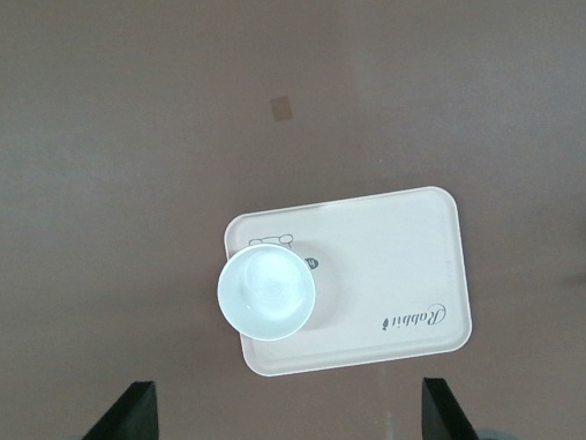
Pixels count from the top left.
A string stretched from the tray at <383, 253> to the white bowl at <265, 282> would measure 15.8 cm.
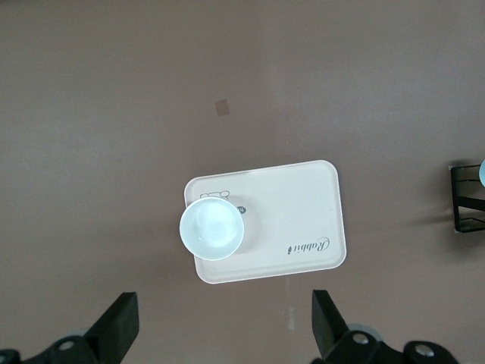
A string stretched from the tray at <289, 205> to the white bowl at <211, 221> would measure 15.8 cm.
